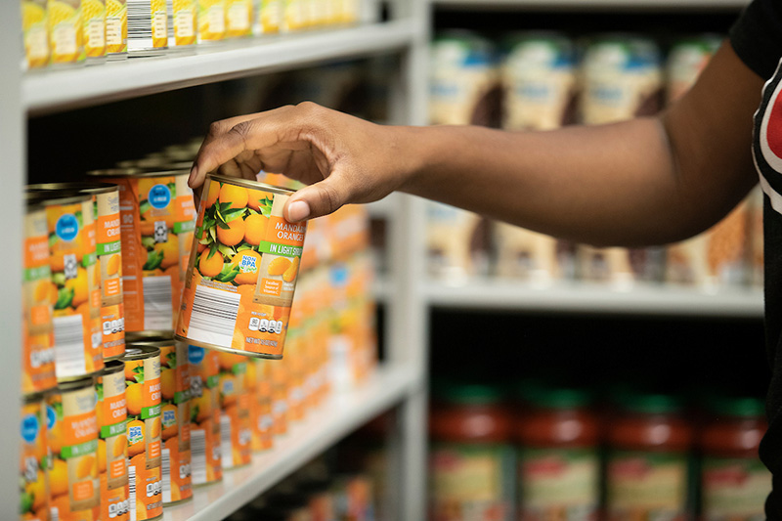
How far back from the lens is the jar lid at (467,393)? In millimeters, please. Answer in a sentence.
The jar lid at (467,393) has a depth from the camera of 1508 millimeters.
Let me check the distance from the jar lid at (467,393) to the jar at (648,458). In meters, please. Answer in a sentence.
distance from the jar lid at (467,393) to the jar at (648,458) is roughly 0.209 meters
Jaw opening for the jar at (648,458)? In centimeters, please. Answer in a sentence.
The estimated width of the jar at (648,458) is 8.8 centimeters.
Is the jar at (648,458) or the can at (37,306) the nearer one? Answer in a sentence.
Of the jar at (648,458) and the can at (37,306), nearest the camera position is the can.
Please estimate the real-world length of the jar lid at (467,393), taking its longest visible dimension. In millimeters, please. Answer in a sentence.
Taking its longest dimension, the jar lid at (467,393) measures about 77 millimeters.
